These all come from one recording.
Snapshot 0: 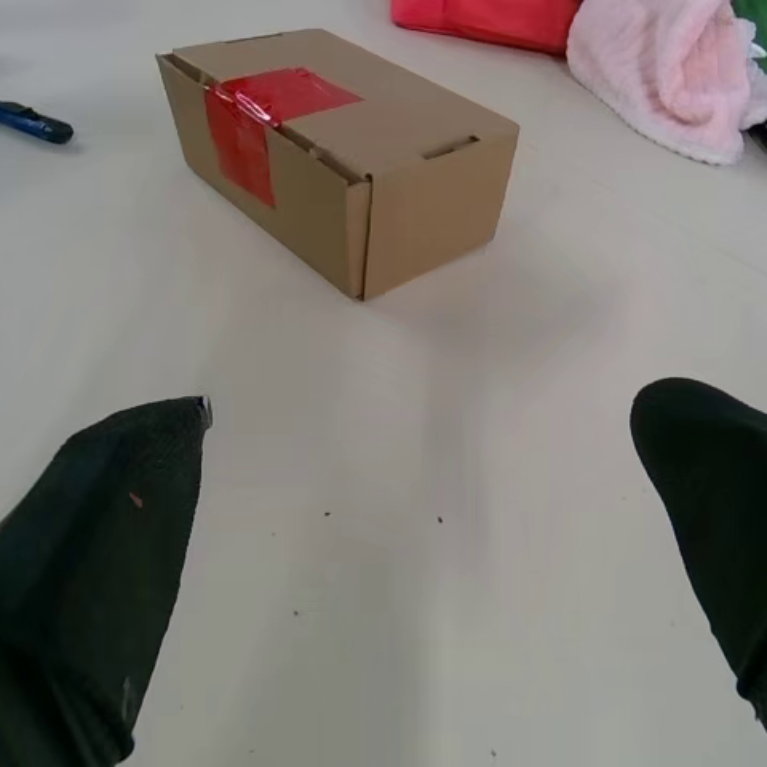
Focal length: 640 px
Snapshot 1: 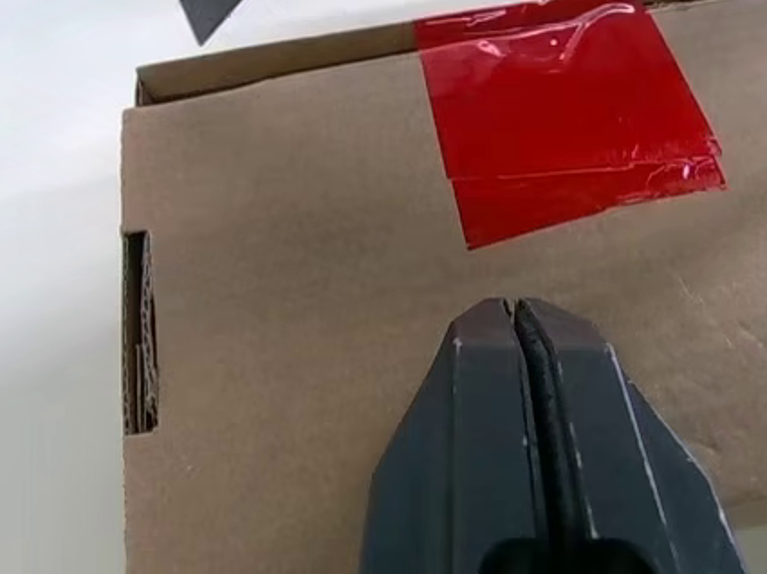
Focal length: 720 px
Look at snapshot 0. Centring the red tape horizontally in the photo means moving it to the right.
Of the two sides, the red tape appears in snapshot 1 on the right.
